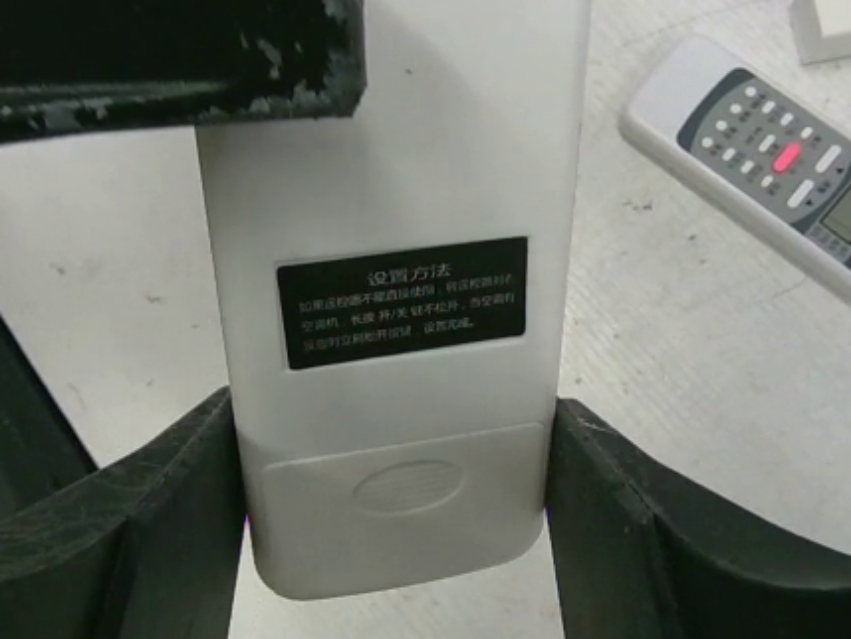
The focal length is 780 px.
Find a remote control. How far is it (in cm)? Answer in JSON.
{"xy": [399, 239], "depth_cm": 10.7}
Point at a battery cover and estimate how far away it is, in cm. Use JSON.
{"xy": [399, 497], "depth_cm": 12.9}
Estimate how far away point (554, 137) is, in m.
0.106
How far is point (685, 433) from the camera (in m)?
0.324
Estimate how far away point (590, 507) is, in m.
0.109
